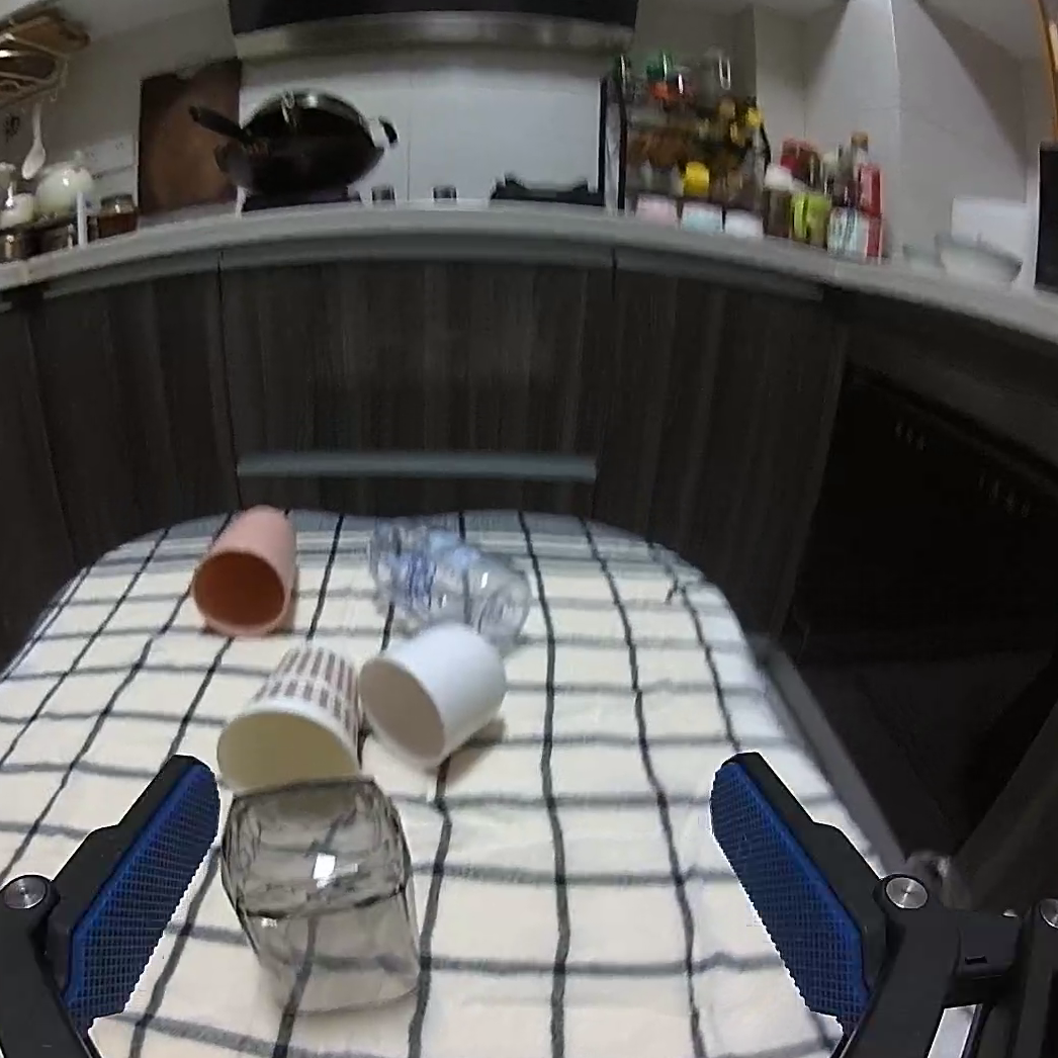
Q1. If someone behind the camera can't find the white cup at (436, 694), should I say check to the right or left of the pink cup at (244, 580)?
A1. Right

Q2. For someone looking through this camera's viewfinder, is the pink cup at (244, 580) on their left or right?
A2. Left

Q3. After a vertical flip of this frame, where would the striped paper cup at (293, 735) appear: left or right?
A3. Left

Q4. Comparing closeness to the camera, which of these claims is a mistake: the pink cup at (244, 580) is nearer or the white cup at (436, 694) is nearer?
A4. The pink cup is nearer

